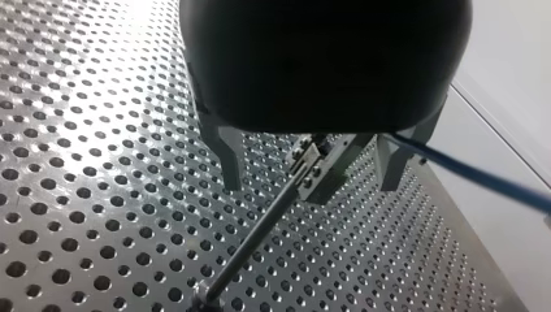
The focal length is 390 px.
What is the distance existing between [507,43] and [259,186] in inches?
46.87

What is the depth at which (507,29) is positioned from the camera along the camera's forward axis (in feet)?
4.002

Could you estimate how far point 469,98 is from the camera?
3.813 feet

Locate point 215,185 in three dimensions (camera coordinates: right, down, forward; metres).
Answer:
(-0.052, 0.014, 0.318)

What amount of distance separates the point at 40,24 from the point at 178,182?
0.203m

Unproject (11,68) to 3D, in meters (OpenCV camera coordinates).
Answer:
(-0.199, -0.074, 0.292)

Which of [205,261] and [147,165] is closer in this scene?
[205,261]

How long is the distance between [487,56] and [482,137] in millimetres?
358

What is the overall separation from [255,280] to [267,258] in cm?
2.4

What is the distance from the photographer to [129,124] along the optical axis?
318 millimetres

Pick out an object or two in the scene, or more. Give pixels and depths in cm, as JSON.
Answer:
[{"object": "clip post", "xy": [256, 235], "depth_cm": 20.2}]

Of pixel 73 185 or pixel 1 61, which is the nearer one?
pixel 73 185

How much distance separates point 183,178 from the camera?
305mm

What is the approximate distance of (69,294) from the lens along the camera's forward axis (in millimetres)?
197

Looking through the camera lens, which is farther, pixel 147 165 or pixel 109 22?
pixel 109 22

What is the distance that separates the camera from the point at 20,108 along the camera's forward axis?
267mm

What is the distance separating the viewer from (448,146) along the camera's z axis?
3.767ft

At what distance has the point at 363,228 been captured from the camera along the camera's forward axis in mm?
393
